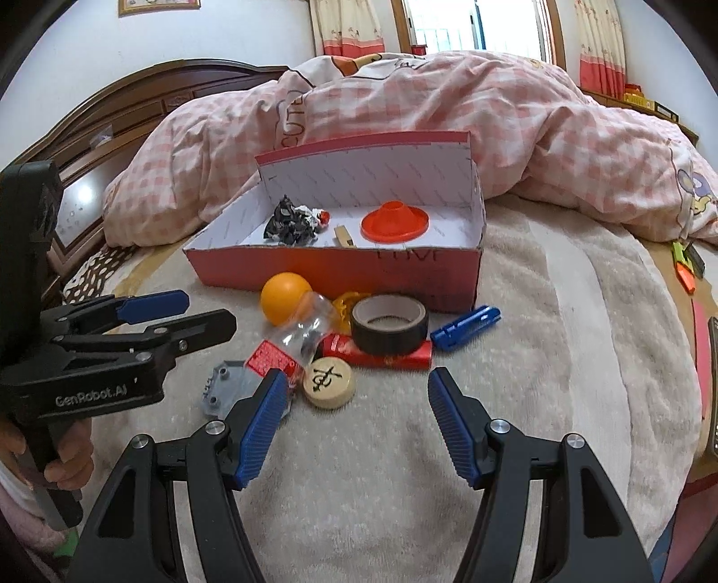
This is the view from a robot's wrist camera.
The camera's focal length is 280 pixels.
Operator: Distance of the wooden disc @ [329, 384] from the lens, in inches?
Robot: 5.9 inches
Operator: What distance separates the tape roll @ [389, 330] from the camera, in inches?
Robot: 5.9 inches
Operator: What's the z-distance of the wooden block @ [344, 236] from the camera, in inches?
Robot: 10.1 inches
Operator: Measure the straight-line distance from the red tube @ [408, 359] to the red cone @ [395, 224]. Measure in inches.
Robot: 5.9 inches
Operator: How much greater is the camera distance to the red cone @ [395, 224] than to the red tube @ [408, 359], in inches?
Robot: 4.0 inches
